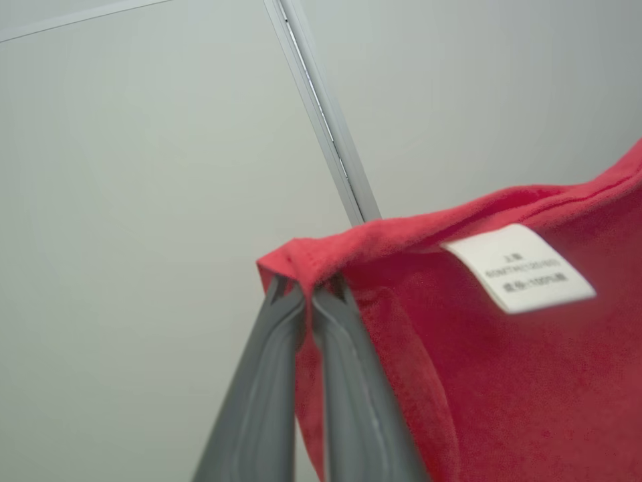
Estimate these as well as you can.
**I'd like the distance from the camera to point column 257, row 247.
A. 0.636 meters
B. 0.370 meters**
A.

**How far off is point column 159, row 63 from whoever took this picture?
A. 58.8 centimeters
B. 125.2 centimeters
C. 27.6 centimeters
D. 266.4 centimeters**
A.

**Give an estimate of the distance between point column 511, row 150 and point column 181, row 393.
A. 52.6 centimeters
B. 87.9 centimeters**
B.

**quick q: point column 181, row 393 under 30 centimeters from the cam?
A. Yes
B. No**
B.

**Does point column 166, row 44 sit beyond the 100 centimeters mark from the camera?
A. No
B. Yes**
A.

